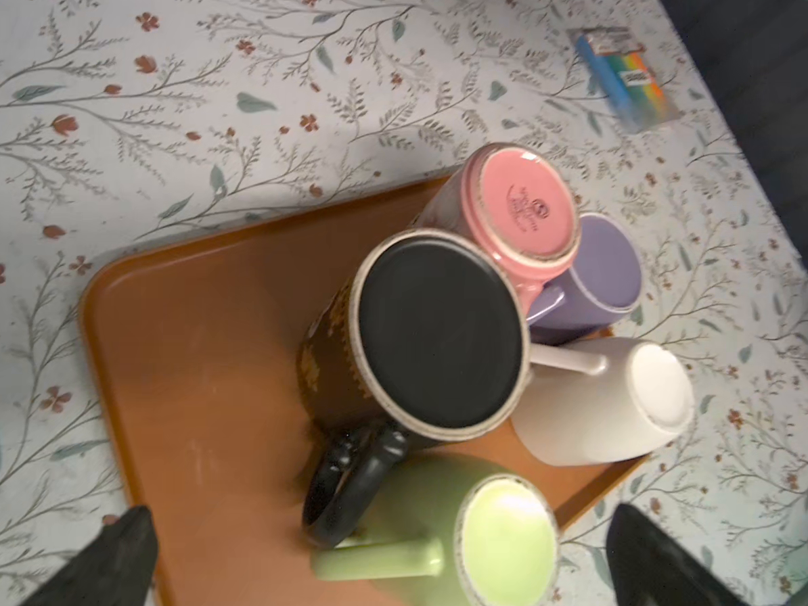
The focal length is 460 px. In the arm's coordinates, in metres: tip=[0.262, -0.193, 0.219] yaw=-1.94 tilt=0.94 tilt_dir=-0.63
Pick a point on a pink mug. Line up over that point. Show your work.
Pink mug: at (503, 201)
Going straight down, the gripper lands at: (259, 511)
Error right in the image ~ 0.112 m
Error up in the image ~ 0.154 m
Image right, in the arm's axes = (cos(yaw), sin(yaw)) = (cos(-1.94), sin(-1.94)) = (-0.361, -0.933)
Image up, in the arm's axes = (-sin(yaw), cos(yaw)) = (0.933, -0.361)
Move = error right * image right + error up * image up = 0.112 * (-0.361, -0.933) + 0.154 * (0.933, -0.361) = (0.103, -0.160) m
Target = tip + move = (0.262, -0.193) + (0.103, -0.160) = (0.365, -0.353) m
Length of the move = sqrt(0.103**2 + (-0.160)**2) = 0.190 m
Lined up before the move (within 0.02 m)? 0.190 >= 0.02, so no
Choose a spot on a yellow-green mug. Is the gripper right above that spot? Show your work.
Yellow-green mug: at (454, 543)
Going straight down, the gripper lands at: (259, 511)
Error right in the image ~ 0.074 m
Error up in the image ~ -0.011 m
Image right, in the arm's axes = (cos(yaw), sin(yaw)) = (cos(-1.94), sin(-1.94)) = (-0.361, -0.933)
Image up, in the arm's axes = (-sin(yaw), cos(yaw)) = (0.933, -0.361)
Move = error right * image right + error up * image up = 0.074 * (-0.361, -0.933) + (-0.011) * (0.933, -0.361) = (-0.037, -0.065) m
Target = tip + move = (0.262, -0.193) + (-0.037, -0.065) = (0.225, -0.258) m
Length of the move = sqrt((-0.037)**2 + (-0.065)**2) = 0.075 m
Lined up (within 0.02 m)? 0.075 >= 0.02, so no
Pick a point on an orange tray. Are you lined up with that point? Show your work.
Orange tray: at (201, 312)
Going straight down, the gripper lands at: (259, 511)
Error right in the image ~ -0.049 m
Error up in the image ~ 0.109 m
Image right, in the arm's axes = (cos(yaw), sin(yaw)) = (cos(-1.94), sin(-1.94)) = (-0.361, -0.933)
Image up, in the arm's axes = (-sin(yaw), cos(yaw)) = (0.933, -0.361)
Move = error right * image right + error up * image up = -0.049 * (-0.361, -0.933) + 0.109 * (0.933, -0.361) = (0.119, 0.006) m
Target = tip + move = (0.262, -0.193) + (0.119, 0.006) = (0.381, -0.187) m
Length of the move = sqrt(0.119**2 + 0.006**2) = 0.119 m
Lined up (within 0.02 m)? 0.119 >= 0.02, so no
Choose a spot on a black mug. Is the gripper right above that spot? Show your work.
Black mug: at (413, 351)
Going straight down, the gripper lands at: (259, 511)
Error right in the image ~ 0.053 m
Error up in the image ~ 0.066 m
Image right, in the arm's axes = (cos(yaw), sin(yaw)) = (cos(-1.94), sin(-1.94)) = (-0.361, -0.933)
Image up, in the arm's axes = (-sin(yaw), cos(yaw)) = (0.933, -0.361)
Move = error right * image right + error up * image up = 0.053 * (-0.361, -0.933) + 0.066 * (0.933, -0.361) = (0.042, -0.073) m
Target = tip + move = (0.262, -0.193) + (0.042, -0.073) = (0.304, -0.266) m
Length of the move = sqrt(0.042**2 + (-0.073)**2) = 0.084 m
Lined up (within 0.02 m)? 0.084 >= 0.02, so no
